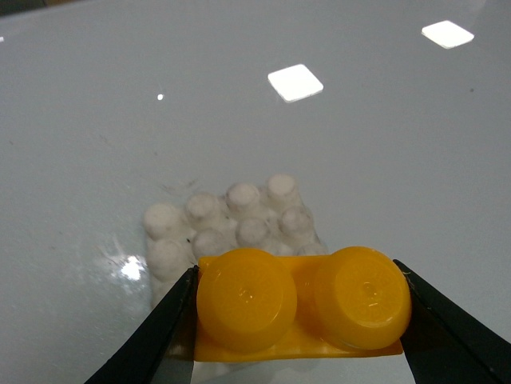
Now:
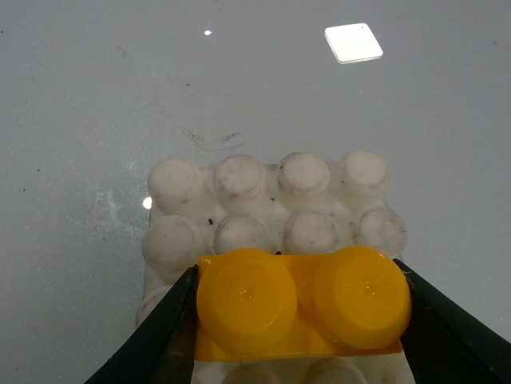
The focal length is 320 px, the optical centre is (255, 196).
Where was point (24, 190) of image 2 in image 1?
[51, 248]
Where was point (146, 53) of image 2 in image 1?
[121, 136]
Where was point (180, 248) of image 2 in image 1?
[171, 257]
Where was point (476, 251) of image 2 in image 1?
[368, 224]
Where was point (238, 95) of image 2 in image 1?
[193, 154]
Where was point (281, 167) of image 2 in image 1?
[227, 195]
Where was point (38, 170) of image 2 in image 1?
[59, 232]
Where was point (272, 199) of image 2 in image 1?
[227, 217]
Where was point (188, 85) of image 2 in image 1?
[156, 153]
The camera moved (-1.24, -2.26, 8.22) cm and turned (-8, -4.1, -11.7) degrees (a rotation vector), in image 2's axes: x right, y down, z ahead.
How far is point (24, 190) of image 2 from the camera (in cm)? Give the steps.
In image 1: (51, 248)
Lens distortion: small
With the camera's turn undone = (51, 248) rotated by (8, 4.1, 11.7) degrees = (81, 164)
Disparity in x = 81 - 24 = 57 px
Pixels from centre = 81 - 255 = -174 px
Depth = (focal length * move right - pixels from centre * move ahead) / disparity = (320 * (-1.24) - (-174) * 8.22) / 57 = (-396.8 - (-1430.28)) / 57 = 1033.48 / 57 = 18.1 cm
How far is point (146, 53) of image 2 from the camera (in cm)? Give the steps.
In image 1: (121, 136)
Lens distortion: small
With the camera's turn undone = (121, 136) rotated by (8, 4.1, 11.7) degrees = (162, 66)
Disparity in x = 162 - 146 = 16 px
Pixels from centre = 162 - 255 = -93 px
Depth = (focal length * move right - pixels from centre * move ahead) / disparity = (320 * (-1.24) - (-93) * 8.22) / 16 = (-396.8 - (-764.46)) / 16 = 367.66 / 16 = 23.0 cm
